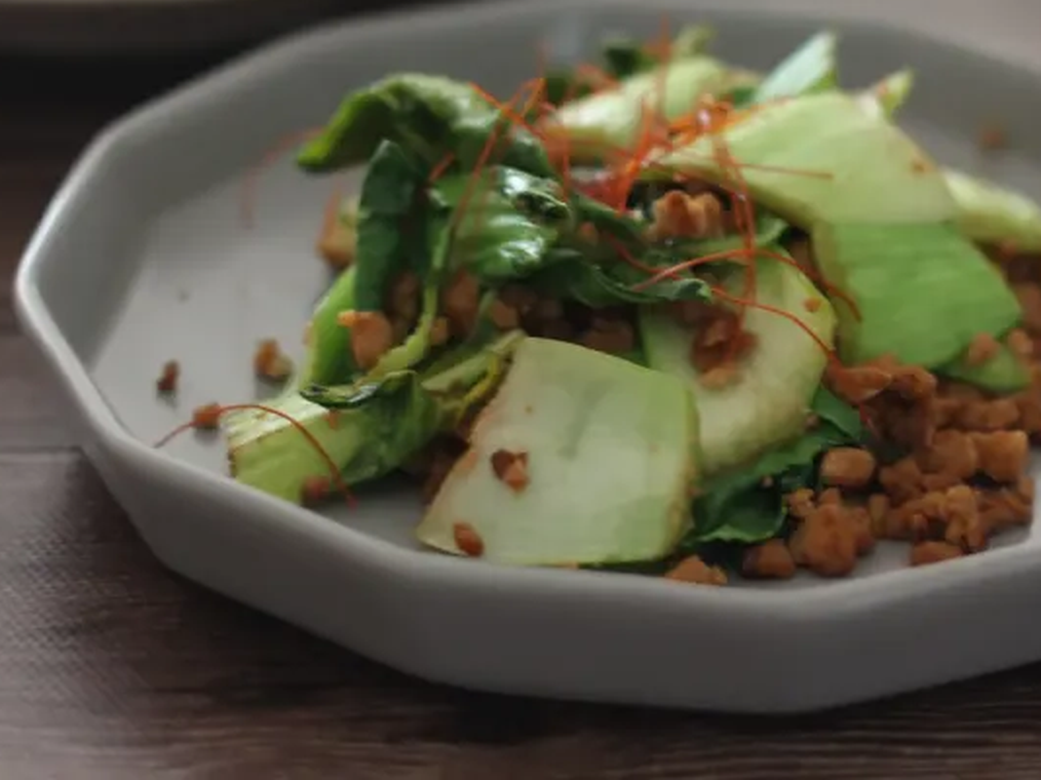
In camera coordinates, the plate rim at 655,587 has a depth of 46 cm.
